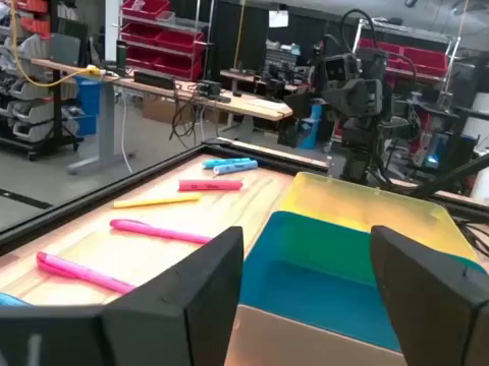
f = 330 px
* **in-plane offset from the tool axis to the pink marker seen at (51, 263):** left: 0.245 meters, down: 0.134 meters
* **forward TCP travel left to the pink marker seen at (51, 263):** 0.190 meters
